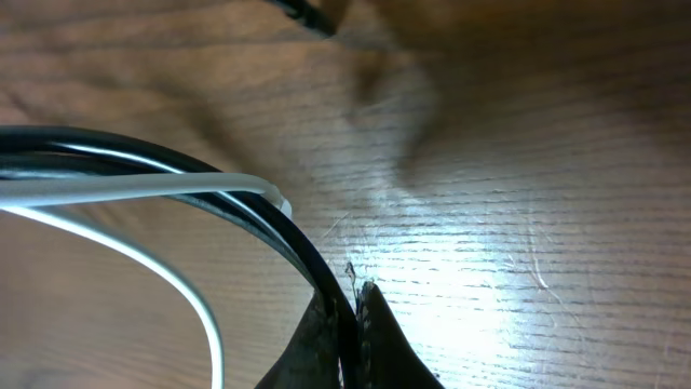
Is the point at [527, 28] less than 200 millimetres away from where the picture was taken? Yes
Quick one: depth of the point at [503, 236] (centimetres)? Around 12.2 centimetres.
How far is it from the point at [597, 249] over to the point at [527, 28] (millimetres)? I'd say 73 millimetres.
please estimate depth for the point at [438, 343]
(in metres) Roughly 0.145 metres.
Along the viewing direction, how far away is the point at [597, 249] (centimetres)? Looks like 11.3 centimetres.
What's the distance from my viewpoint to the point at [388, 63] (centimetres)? Maybe 11.7 centimetres.
